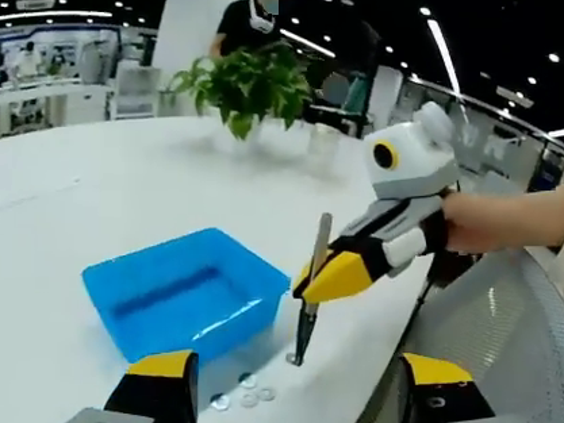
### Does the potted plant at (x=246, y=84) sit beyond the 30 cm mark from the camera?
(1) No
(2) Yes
2

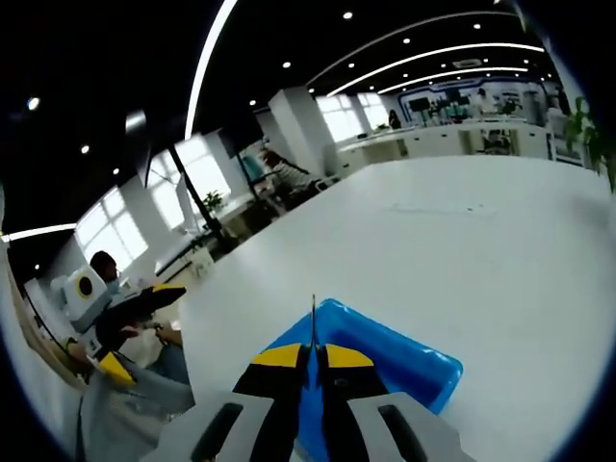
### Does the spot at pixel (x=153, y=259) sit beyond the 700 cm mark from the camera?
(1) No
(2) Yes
1

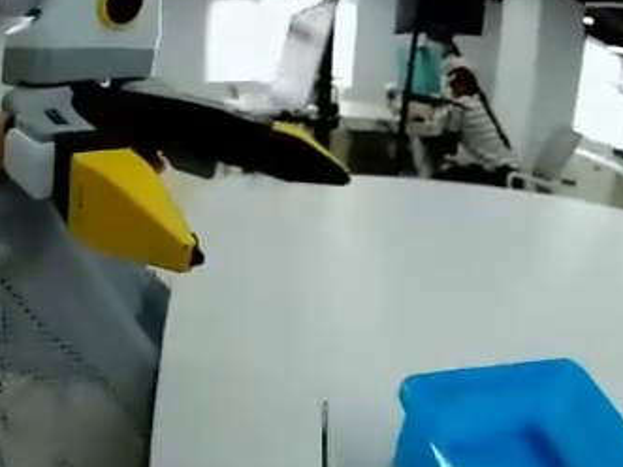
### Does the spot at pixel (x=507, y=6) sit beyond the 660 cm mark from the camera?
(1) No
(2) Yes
1

